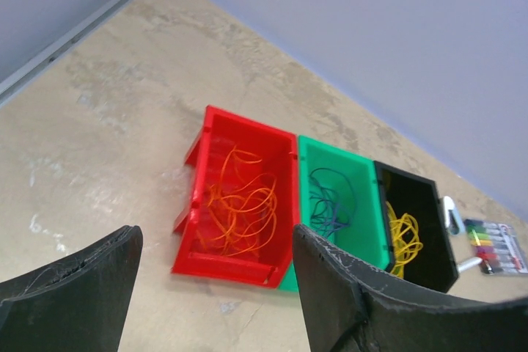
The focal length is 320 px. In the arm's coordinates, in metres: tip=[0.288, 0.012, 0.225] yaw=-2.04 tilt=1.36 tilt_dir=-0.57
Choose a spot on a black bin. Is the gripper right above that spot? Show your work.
Black bin: at (407, 190)
Where the gripper would land: (139, 297)
Gap right in the image ~ 0.368 m
Gap up in the image ~ 0.167 m
Image right, in the arm's axes = (cos(yaw), sin(yaw)) = (cos(-2.04), sin(-2.04)) = (-0.452, -0.892)
Image up, in the arm's axes = (-sin(yaw), cos(yaw)) = (0.892, -0.452)
Move = gap right * image right + gap up * image up = 0.368 * (-0.452, -0.892) + 0.167 * (0.892, -0.452) = (-0.017, -0.404) m
New position = tip + move = (0.288, 0.012) + (-0.017, -0.404) = (0.271, -0.392) m
Distance to move = sqrt((-0.017)**2 + (-0.404)**2) = 0.404 m
Lined up (within 0.02 m)? 0.404 >= 0.02, so no
